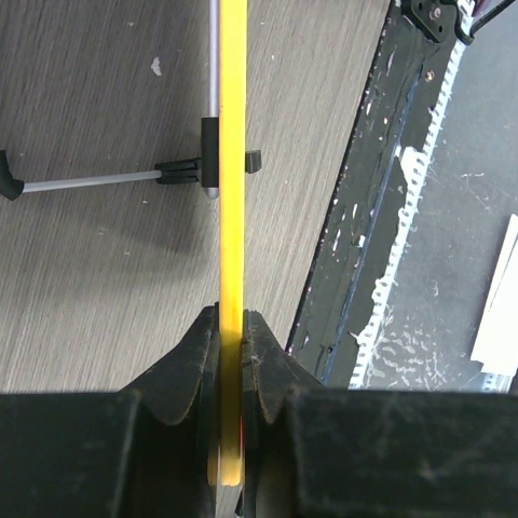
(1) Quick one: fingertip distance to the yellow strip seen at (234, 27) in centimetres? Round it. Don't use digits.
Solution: Eight centimetres
